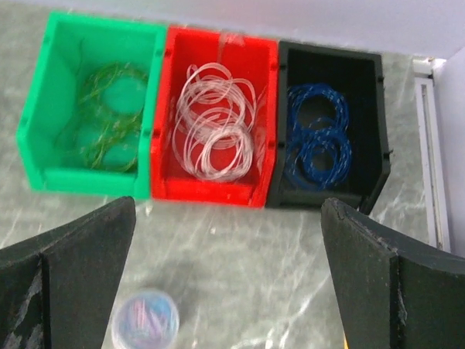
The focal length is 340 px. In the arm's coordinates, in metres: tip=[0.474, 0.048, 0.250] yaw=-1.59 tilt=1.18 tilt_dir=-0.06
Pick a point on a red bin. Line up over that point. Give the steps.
Red bin: pixel (210, 192)
Spot straight below the gripper: (214, 242)
Gap right in the image ~ -0.007 m
Gap up in the image ~ 0.049 m
Image right, in the arm's axes = (cos(yaw), sin(yaw)) = (cos(-1.59), sin(-1.59)) = (-0.019, -1.000)
Image up, in the arm's axes = (-sin(yaw), cos(yaw)) = (1.000, -0.019)
Move = gap right * image right + gap up * image up = -0.007 * (-0.019, -1.000) + 0.049 * (1.000, -0.019) = (0.049, 0.006) m
Target = tip + move = (0.474, 0.048) + (0.049, 0.006) = (0.523, 0.054) m
Distance to move = sqrt(0.049**2 + 0.006**2) = 0.049 m
Lined up before the move (within 0.02 m)? 0.049 >= 0.02, so no
